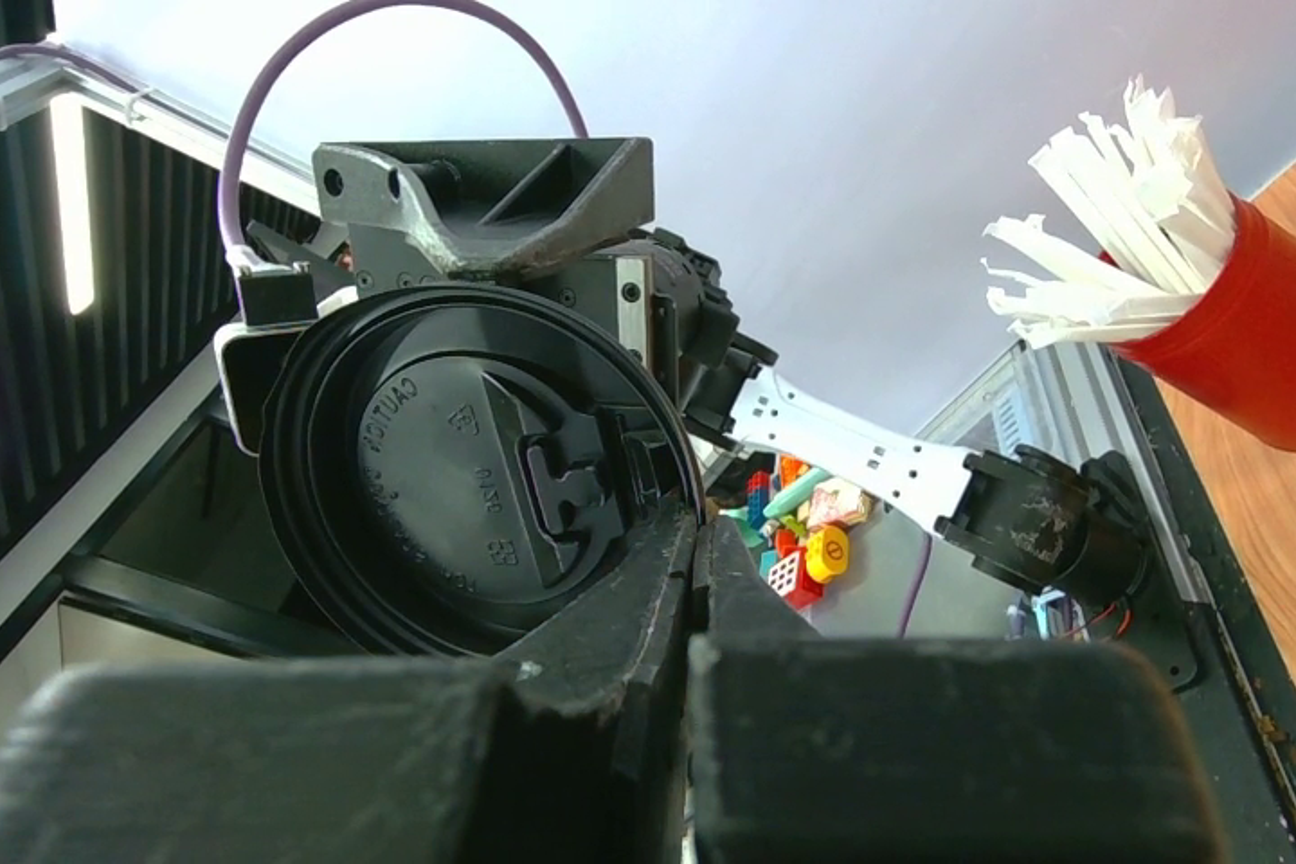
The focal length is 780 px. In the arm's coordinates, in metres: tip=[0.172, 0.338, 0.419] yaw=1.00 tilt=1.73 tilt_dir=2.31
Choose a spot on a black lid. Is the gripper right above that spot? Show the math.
Black lid: at (476, 449)
Going straight down, the gripper lands: right of the image
Error right in the image: about -0.019 m
Error up in the image: about 0.014 m
Image right, in the arm's axes = (cos(yaw), sin(yaw)) = (cos(1.00), sin(1.00)) = (0.540, 0.841)
Image up, in the arm's axes = (-sin(yaw), cos(yaw)) = (-0.841, 0.540)
Move = error right * image right + error up * image up = -0.019 * (0.540, 0.841) + 0.014 * (-0.841, 0.540) = (-0.022, -0.008) m
Goal = tip + move = (0.172, 0.338) + (-0.022, -0.008) = (0.150, 0.330) m
Length of the move = sqrt((-0.022)^2 + (-0.008)^2) = 0.023 m
Lined up (within 0.02 m)? 0.023 >= 0.02, so no
